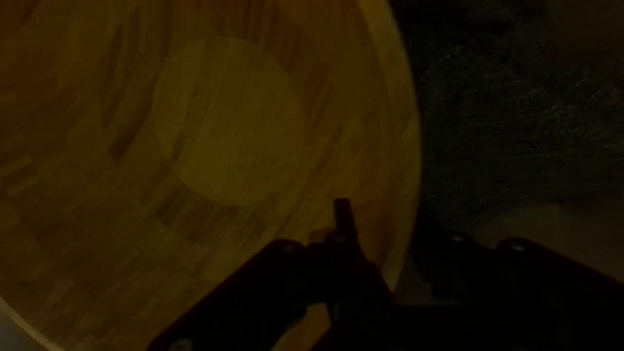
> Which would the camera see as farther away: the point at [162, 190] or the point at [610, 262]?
The point at [610, 262]
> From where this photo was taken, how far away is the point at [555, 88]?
245 mm
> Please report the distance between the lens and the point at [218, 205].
278 mm
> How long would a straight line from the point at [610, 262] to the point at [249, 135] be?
361 mm
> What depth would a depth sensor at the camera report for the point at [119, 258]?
253 mm
